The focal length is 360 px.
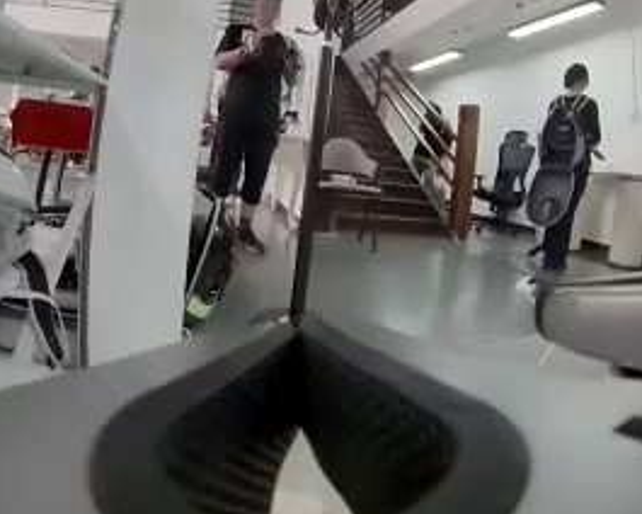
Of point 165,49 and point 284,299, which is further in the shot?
point 284,299

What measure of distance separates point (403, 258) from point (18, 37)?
2256mm

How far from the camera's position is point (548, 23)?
2.68 metres

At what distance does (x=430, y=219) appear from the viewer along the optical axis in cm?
337.3

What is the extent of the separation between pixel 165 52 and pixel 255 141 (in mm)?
1245

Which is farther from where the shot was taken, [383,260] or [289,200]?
[289,200]

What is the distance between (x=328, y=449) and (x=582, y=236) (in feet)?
12.96

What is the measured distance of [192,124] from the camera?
0.71 meters

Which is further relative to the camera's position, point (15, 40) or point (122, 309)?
point (122, 309)

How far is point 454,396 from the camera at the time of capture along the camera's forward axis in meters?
0.08

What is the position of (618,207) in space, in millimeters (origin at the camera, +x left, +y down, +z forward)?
(-2438, -249, 2612)

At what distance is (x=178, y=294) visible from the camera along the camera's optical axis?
2.708 ft

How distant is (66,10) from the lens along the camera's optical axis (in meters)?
3.99

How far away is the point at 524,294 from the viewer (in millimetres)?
1880

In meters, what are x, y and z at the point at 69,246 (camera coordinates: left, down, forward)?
(0.510, 0.004, 0.660)

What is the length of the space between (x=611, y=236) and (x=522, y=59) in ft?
7.20

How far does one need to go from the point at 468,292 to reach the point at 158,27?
1781 millimetres

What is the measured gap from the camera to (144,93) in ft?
2.10

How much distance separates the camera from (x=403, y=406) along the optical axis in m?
0.08

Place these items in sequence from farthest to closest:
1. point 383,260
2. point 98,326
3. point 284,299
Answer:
point 383,260
point 284,299
point 98,326

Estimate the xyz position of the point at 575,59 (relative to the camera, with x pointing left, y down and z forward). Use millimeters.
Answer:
(-2612, -1766, 2930)

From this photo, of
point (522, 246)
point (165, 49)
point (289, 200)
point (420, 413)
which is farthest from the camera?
point (522, 246)

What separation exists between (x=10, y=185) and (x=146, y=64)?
1.193ft
